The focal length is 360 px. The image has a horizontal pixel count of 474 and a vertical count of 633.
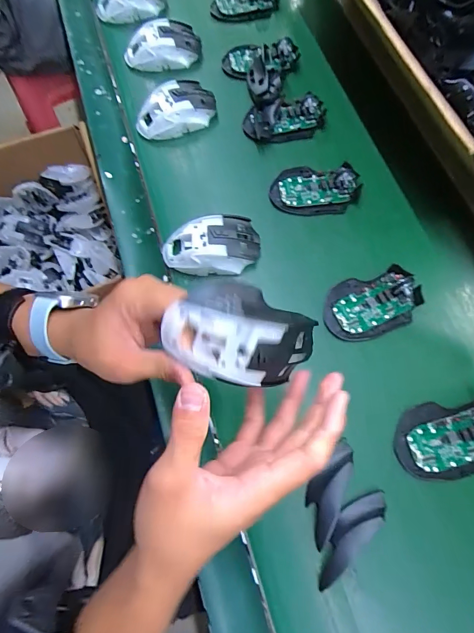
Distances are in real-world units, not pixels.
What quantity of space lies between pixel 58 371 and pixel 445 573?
0.511 meters

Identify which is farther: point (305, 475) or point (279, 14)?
point (279, 14)

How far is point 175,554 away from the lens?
0.707 ft

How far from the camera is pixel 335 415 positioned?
228 millimetres

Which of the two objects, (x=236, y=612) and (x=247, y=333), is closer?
(x=247, y=333)

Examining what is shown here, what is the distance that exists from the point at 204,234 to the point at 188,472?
27.7 cm

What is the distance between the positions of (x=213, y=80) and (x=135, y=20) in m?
0.180

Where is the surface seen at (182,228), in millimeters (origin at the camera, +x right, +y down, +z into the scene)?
(-64, -105, 430)

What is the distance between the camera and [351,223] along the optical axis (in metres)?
0.468

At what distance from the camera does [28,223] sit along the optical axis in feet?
2.469

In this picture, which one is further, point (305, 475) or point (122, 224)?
point (122, 224)

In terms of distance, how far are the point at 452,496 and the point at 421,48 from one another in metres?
0.529

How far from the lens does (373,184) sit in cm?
47.0

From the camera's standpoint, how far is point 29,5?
33.10 inches

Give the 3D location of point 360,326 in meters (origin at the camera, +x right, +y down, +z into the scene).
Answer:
(0.140, 0.011, 0.411)

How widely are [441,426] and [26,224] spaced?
80.8 centimetres

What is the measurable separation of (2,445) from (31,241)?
0.560 metres

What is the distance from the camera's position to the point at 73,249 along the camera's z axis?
726mm

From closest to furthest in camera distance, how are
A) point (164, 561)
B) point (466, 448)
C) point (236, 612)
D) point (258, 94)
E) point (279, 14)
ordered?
point (164, 561) → point (236, 612) → point (466, 448) → point (258, 94) → point (279, 14)

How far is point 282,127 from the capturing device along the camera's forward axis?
503 millimetres

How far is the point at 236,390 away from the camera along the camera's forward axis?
0.395 meters

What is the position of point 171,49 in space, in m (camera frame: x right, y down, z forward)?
(-0.094, -0.385, 0.523)

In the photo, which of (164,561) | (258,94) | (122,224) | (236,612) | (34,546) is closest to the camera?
(164,561)
